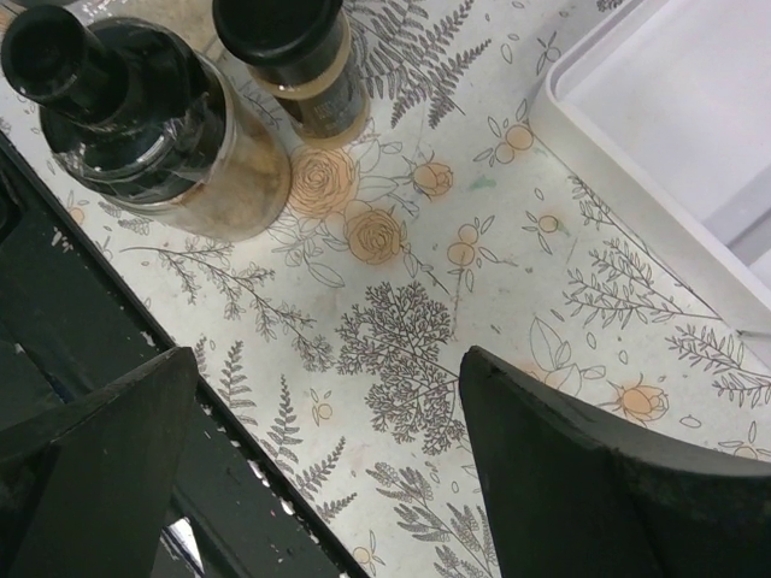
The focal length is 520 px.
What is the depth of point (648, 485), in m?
0.06
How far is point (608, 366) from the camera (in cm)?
23.6
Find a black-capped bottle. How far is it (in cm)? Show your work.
Location: (158, 141)
Edges: (89, 187), (197, 54)
Apparent size = √((197 − 89)² + (187 − 54)²) = 171 px
Real size ≈ 5.5 cm
Distance = focal length × real size / apparent size = 520 × 5.5 / 171 = 16.7 cm
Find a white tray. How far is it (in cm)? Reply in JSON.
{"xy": [682, 114], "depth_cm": 22.9}
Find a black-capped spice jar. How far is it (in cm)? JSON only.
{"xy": [286, 36], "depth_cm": 15.9}
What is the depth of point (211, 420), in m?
0.27
